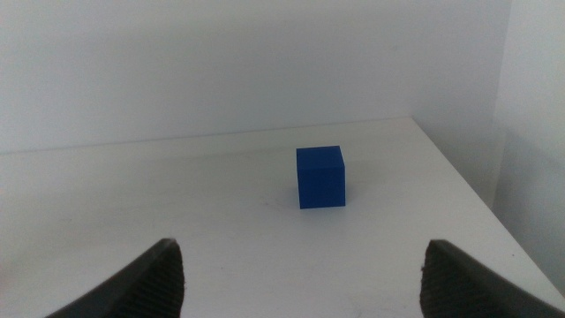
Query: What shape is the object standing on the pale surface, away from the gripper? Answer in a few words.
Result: A cube or box
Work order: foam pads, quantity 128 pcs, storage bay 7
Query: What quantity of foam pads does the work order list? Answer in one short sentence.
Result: The work order lists 128 pcs of foam pads.
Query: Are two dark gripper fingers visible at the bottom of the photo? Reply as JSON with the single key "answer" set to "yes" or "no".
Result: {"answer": "yes"}
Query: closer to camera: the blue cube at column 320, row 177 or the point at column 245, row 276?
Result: The point at column 245, row 276.
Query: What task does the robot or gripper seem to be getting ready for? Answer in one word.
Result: Grasping
